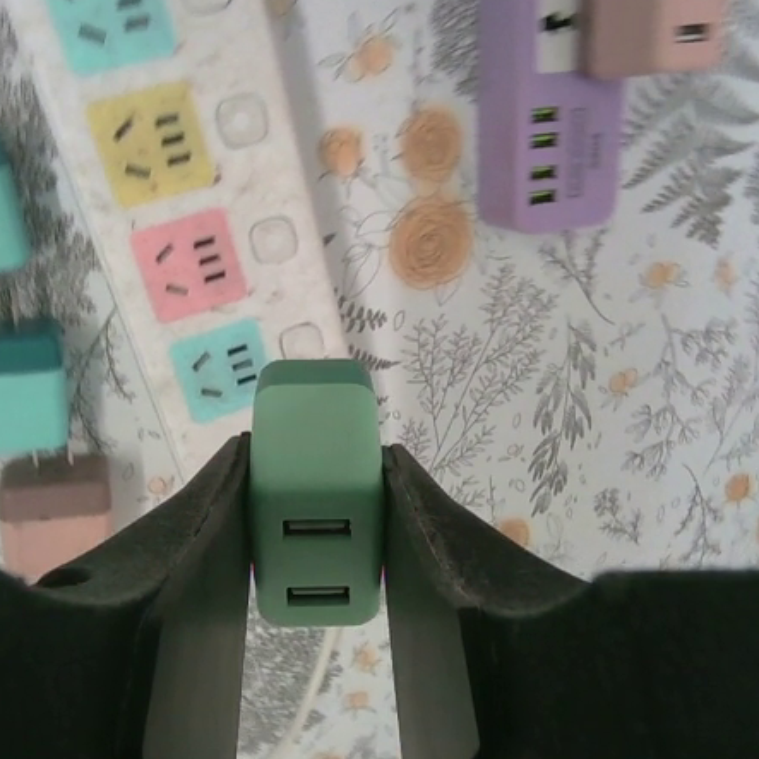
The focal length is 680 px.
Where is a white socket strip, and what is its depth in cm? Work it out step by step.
Position in the image: (264, 167)
Edge pixels: (87, 220), (295, 145)
Apparent size = sqrt((295 - 87)**2 + (220 - 145)**2) = 221 px
Actual size ~ 7.5 cm
Depth = focal length * actual size / apparent size = 680 * 7.5 / 221 = 23.1 cm
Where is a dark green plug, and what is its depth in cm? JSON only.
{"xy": [319, 477], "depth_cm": 12.2}
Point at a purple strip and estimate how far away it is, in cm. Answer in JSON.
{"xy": [547, 132], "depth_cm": 26.2}
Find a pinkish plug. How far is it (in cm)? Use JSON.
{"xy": [658, 12], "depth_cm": 21.1}
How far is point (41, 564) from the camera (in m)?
0.262
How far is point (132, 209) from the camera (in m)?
0.225
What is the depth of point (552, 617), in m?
0.042
